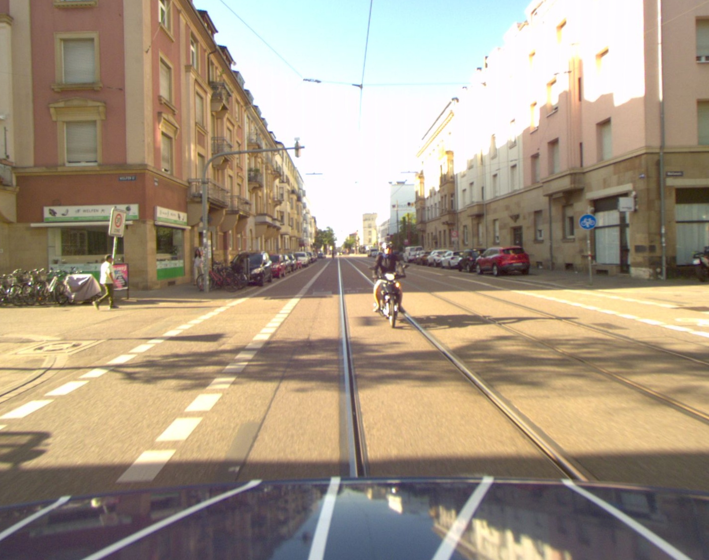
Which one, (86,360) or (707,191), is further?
(707,191)

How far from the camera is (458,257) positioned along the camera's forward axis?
114 feet

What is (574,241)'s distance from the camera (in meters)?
24.1

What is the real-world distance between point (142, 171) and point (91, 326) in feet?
28.9

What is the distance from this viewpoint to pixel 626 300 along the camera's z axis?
13.0 metres

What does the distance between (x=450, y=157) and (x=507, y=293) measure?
34.6 m

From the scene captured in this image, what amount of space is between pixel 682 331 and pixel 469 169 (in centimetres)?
3342

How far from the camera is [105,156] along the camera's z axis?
682 inches

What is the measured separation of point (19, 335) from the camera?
10057 millimetres

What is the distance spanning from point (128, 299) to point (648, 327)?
49.2ft

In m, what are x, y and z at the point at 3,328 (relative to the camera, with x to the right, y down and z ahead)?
(-9.03, 1.21, 11.29)

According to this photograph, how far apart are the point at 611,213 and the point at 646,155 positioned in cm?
355

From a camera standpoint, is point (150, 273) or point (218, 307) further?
point (150, 273)

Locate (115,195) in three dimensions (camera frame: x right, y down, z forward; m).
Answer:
(-9.57, -3.39, 17.41)

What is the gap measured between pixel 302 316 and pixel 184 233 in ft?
43.0

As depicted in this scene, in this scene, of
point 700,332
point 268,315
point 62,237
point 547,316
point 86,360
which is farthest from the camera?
point 62,237

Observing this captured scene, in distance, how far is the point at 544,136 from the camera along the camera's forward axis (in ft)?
83.0

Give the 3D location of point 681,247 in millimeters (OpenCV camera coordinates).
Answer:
(13107, -1369, 18685)

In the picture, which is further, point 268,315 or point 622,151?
point 622,151

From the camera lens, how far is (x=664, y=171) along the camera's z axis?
712 inches

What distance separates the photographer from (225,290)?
17805mm

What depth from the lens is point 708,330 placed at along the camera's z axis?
862cm

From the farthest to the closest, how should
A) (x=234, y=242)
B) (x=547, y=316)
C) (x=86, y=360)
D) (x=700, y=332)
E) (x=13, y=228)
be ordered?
1. (x=234, y=242)
2. (x=13, y=228)
3. (x=547, y=316)
4. (x=700, y=332)
5. (x=86, y=360)
